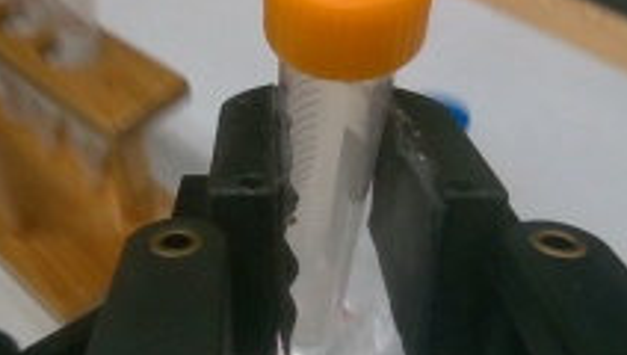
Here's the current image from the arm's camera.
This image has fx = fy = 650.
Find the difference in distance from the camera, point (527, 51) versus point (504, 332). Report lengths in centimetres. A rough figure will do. Point (527, 51) is farther by 32cm.
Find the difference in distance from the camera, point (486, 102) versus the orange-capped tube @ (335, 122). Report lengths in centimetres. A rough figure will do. Point (486, 102) is farther by 28cm.
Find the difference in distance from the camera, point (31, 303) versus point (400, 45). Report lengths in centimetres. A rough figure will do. Point (31, 303) is farther by 18cm.
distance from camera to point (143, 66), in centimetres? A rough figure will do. 22cm or so.
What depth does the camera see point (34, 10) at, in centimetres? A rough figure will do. Point (34, 10) sits about 23cm away.
